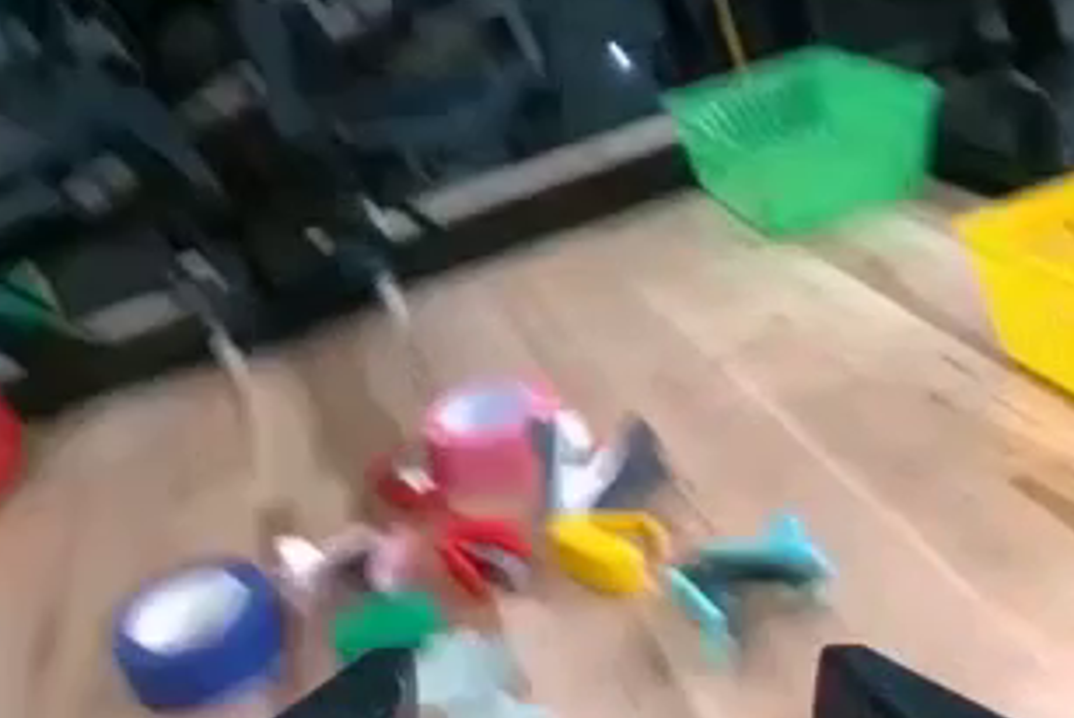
If you slide a card upward over the picture from the bottom, which of the blue roll at (204, 618) or the pink tape roll at (484, 460) disappears later?
The pink tape roll.
From the camera's spot, on which side of the blue roll at (204, 618) should I tell someone to look for the pink tape roll at (484, 460), right or left?
Right.
Is the pink tape roll at (484, 460)'s center x pixel coordinate greater than the blue roll at (204, 618)'s?
Yes.
